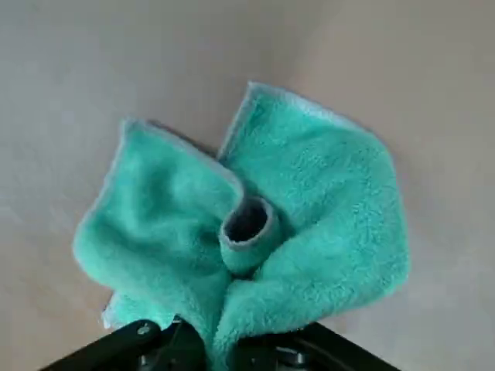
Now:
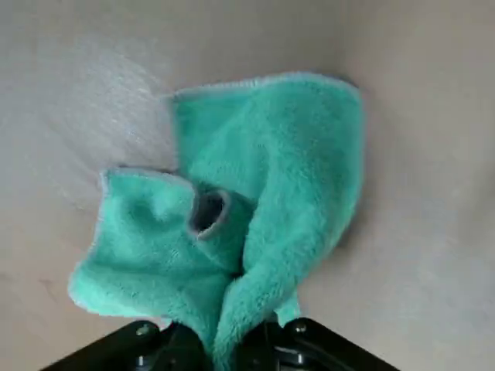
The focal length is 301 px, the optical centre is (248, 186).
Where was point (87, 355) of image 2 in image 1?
on the gripper
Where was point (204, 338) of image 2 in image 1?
moved
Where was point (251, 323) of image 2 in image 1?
moved
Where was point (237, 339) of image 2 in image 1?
moved
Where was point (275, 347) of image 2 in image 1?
on the gripper
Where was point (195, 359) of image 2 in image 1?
on the gripper
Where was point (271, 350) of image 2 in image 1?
on the gripper
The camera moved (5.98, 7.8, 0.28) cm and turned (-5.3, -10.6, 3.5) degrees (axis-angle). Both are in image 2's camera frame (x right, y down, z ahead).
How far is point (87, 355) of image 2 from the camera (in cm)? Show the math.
In image 1: it moves with the camera, so can't triangulate
Depth: about 12.0 cm
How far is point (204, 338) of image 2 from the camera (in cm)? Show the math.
In image 1: it moved, so can't triangulate
Depth: about 13.0 cm
